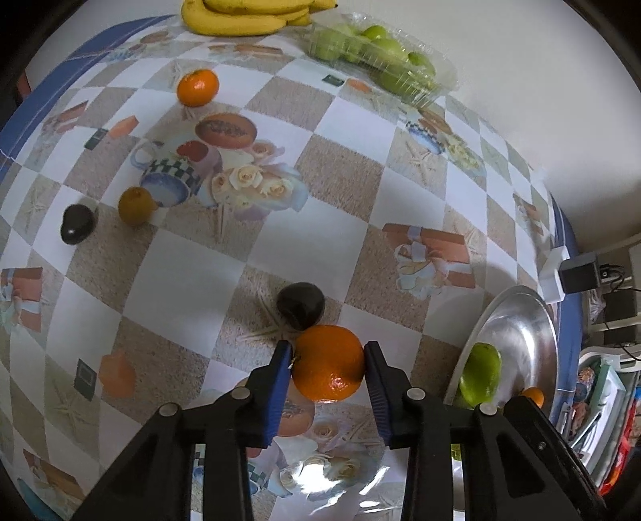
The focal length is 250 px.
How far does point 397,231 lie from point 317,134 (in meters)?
0.104

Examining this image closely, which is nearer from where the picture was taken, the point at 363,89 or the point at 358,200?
the point at 358,200

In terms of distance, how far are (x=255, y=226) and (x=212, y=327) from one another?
2.71 inches

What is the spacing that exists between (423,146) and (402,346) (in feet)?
0.644

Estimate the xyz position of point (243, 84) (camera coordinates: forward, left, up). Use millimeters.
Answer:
(168, 77, 187)

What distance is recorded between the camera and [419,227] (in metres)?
0.188

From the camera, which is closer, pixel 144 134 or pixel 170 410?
pixel 170 410

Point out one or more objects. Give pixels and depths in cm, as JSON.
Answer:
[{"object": "dark fruit", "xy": [301, 304], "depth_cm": 13.1}, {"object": "brownish fruit", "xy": [136, 205], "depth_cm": 11.2}, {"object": "large orange", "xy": [329, 362], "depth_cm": 10.6}]

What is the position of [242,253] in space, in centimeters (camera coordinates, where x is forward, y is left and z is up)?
(14.6, 5.1, 1.8)

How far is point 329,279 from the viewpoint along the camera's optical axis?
0.159 m

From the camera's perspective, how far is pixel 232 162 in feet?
0.502

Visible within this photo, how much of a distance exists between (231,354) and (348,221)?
11.7 cm

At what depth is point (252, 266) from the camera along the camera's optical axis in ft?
0.480

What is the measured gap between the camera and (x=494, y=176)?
250mm

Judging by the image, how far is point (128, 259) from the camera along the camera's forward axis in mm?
122

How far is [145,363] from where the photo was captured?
4.52 inches

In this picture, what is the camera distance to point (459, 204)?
0.691 ft
